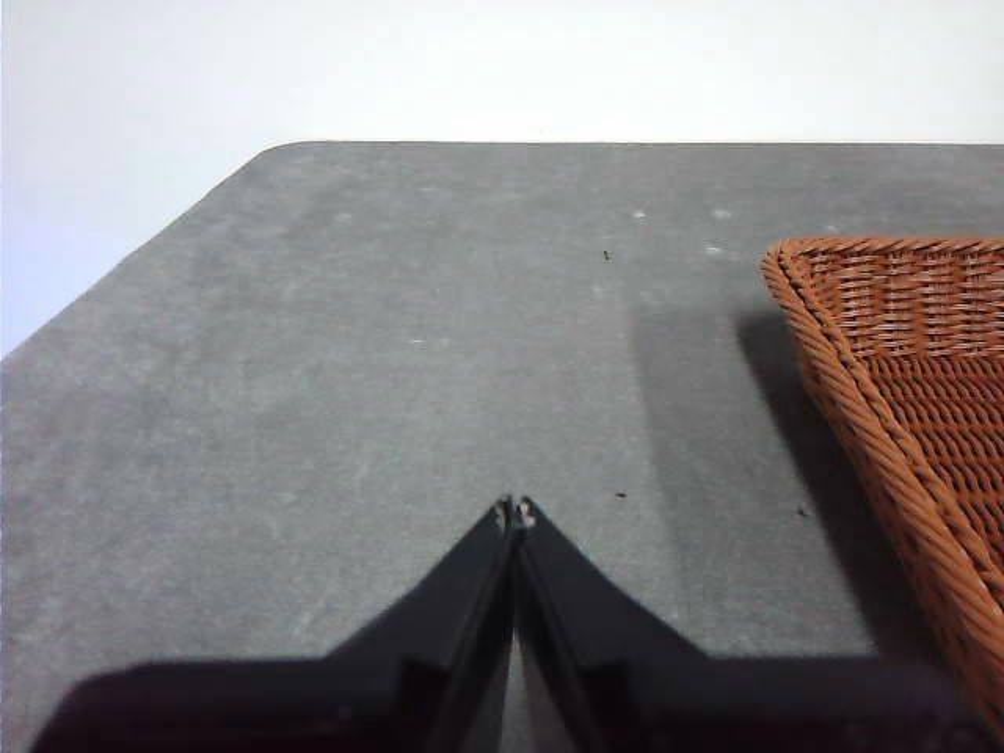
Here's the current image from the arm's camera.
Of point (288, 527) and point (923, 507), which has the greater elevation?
point (923, 507)
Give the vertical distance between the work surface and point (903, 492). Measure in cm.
6.1
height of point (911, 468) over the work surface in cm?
6.3
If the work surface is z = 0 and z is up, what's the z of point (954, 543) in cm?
6.2
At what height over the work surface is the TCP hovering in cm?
11.2
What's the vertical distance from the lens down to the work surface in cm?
20.8
